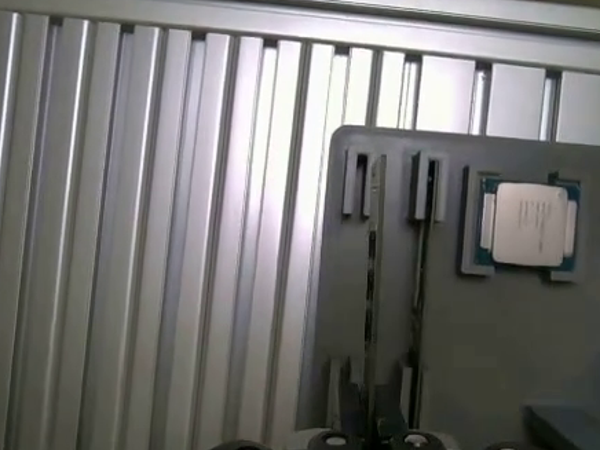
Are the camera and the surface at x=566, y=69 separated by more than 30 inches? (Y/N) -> N
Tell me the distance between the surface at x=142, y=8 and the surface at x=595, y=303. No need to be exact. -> 12 inches
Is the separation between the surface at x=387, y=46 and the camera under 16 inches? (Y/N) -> Y
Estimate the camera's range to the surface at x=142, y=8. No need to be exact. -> 12 inches
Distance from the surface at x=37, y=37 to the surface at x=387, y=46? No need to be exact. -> 8 inches
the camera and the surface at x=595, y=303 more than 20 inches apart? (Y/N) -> N
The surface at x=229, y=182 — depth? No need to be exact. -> 12 inches
